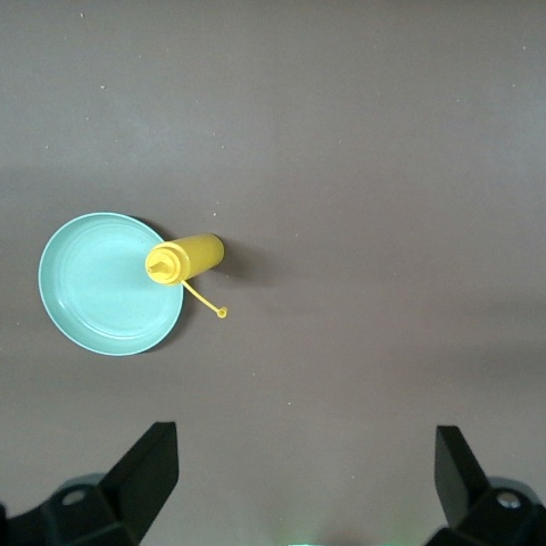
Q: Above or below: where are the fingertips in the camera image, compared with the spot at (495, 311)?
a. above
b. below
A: b
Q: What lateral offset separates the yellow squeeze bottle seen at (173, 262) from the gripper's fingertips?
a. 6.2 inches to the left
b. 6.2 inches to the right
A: a
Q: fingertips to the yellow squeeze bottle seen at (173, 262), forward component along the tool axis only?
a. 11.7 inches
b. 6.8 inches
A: a
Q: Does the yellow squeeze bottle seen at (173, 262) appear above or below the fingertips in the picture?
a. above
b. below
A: a
